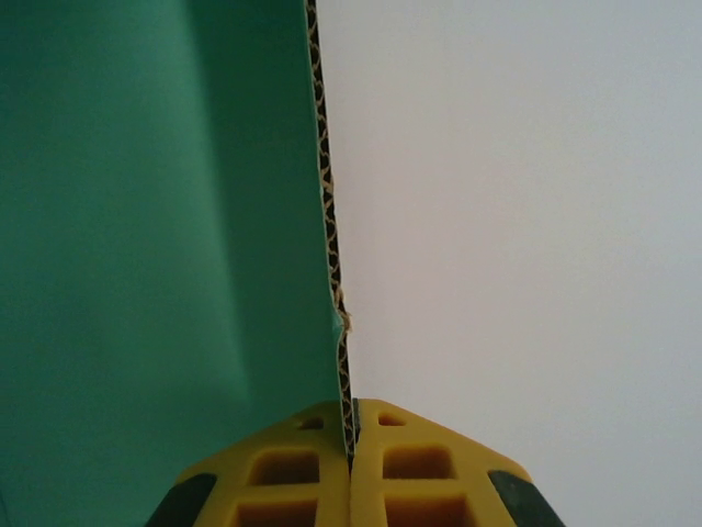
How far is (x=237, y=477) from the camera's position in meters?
0.063

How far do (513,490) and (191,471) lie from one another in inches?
1.86

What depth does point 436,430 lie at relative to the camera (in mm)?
77

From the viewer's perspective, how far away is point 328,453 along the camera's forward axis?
70 mm

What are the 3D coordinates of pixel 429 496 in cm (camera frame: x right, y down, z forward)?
(1.1, 3.2, 5.9)

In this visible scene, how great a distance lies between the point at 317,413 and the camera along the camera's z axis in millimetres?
86

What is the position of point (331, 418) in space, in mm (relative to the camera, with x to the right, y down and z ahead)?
(-4, 30, 82)

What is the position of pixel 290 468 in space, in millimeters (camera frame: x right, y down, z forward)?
(-11, 35, 73)

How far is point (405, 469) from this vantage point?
7.3 centimetres

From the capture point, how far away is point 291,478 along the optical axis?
7.3cm

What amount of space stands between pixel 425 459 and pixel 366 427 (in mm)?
12

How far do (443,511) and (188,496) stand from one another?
3.6 cm

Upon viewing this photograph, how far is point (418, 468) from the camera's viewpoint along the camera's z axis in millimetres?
73

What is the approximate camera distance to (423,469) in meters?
0.073

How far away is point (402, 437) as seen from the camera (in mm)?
74
